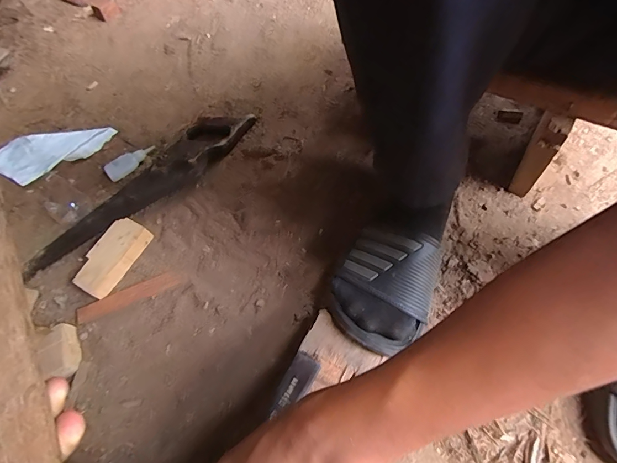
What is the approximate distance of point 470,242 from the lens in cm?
46.0

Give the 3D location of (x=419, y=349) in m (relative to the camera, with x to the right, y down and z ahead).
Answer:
(0.058, 0.062, 0.196)

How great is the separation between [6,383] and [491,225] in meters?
0.484

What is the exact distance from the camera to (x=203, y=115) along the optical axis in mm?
635

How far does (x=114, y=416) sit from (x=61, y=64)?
661 mm

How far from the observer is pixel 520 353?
16.3 cm

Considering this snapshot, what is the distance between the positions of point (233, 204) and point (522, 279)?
409 millimetres

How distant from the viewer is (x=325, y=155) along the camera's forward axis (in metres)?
0.549

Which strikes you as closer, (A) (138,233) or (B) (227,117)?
(A) (138,233)

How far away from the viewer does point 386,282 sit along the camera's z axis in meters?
0.368

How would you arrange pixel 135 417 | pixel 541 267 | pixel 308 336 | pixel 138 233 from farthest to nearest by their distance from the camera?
pixel 138 233 → pixel 135 417 → pixel 308 336 → pixel 541 267

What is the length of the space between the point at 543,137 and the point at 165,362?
0.502 m

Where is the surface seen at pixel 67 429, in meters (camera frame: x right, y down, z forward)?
(-0.096, 0.078, 0.147)

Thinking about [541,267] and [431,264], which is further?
[431,264]

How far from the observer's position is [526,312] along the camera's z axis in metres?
0.167

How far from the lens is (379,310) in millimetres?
359

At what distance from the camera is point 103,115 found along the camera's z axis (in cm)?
65.6

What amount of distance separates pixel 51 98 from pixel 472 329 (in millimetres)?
778

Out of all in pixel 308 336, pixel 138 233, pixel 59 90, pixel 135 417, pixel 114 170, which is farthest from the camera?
pixel 59 90

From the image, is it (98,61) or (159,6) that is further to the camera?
(159,6)

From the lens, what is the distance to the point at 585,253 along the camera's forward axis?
167 millimetres

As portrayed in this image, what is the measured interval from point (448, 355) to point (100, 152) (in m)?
0.627

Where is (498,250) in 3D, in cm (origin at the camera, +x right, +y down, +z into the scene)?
(23.1, 2.3, 45.2)
